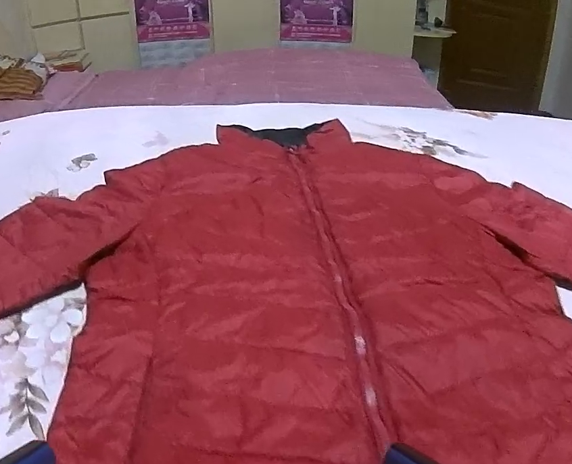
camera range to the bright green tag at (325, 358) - not in this picture
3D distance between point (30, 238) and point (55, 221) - 1.3 inches
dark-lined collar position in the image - (280, 134)
